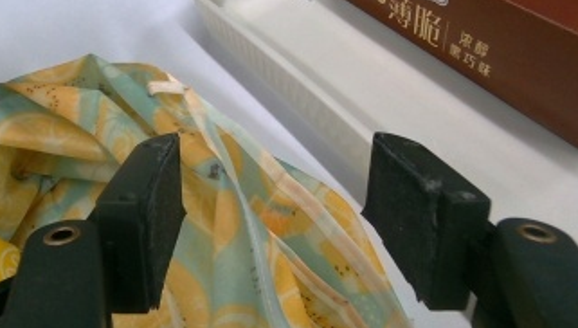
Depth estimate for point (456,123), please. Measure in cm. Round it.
21 cm
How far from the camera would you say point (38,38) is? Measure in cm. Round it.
31 cm
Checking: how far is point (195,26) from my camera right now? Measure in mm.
284 mm
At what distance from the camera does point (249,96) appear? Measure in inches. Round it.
9 in
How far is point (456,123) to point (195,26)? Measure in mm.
192 mm
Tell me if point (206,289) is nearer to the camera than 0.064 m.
no
